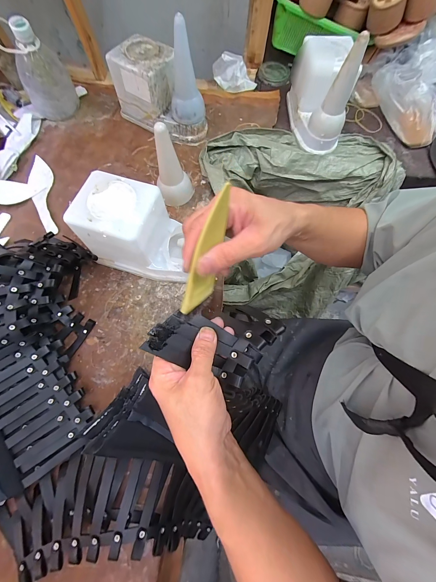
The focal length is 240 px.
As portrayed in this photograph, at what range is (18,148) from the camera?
0.51 meters

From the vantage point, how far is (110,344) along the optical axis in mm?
384

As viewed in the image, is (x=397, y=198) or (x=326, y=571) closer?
(x=326, y=571)

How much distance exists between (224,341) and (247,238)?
11.2 centimetres

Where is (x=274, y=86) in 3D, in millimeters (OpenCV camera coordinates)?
(141, -510, 603)

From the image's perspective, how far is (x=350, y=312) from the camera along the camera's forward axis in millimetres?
294

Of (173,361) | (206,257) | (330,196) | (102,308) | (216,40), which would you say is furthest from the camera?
(216,40)

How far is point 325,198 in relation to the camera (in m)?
0.57

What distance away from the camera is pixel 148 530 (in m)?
0.28

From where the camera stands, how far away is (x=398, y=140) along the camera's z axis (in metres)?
0.54

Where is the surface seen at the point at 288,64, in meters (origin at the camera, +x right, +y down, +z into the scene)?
(0.176, -0.567, 0.605)

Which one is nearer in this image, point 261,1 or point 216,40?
point 261,1

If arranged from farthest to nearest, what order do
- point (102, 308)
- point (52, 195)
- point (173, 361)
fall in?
point (52, 195) > point (102, 308) > point (173, 361)

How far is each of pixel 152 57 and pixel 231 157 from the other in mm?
228

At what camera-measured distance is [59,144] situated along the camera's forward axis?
0.53 meters

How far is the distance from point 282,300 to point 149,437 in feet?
2.08

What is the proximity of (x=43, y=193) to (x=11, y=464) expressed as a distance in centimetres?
46.3

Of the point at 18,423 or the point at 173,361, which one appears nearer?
the point at 173,361

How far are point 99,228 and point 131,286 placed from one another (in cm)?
12.3

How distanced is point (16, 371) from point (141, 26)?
118.1 cm

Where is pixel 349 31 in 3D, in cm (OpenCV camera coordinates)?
(28.0, -54.9, 51.3)

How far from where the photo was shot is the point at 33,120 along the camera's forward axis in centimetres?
54.7

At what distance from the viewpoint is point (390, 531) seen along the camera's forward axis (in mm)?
201
